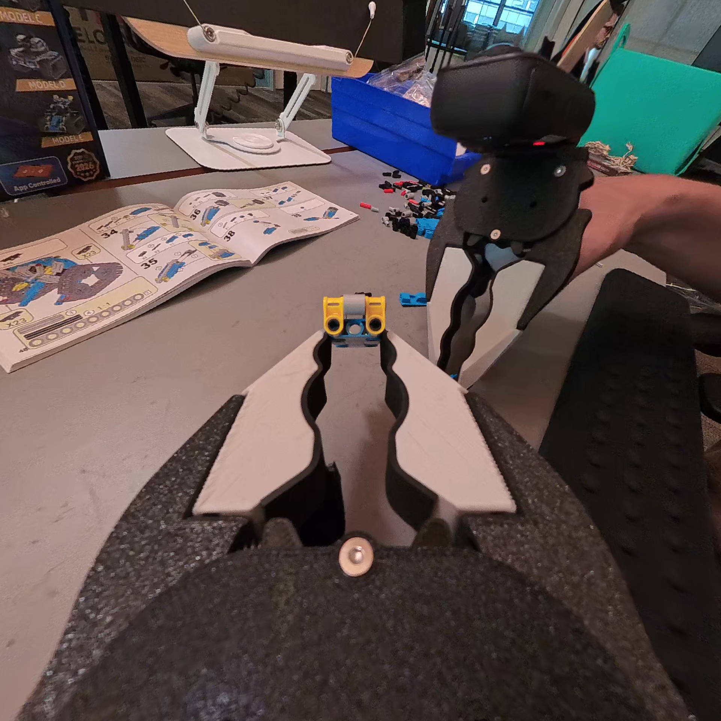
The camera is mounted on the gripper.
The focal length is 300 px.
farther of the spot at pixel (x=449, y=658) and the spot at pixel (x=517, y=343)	The spot at pixel (x=517, y=343)
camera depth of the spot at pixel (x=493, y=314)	7.8 in
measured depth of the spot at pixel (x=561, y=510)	2.5 in
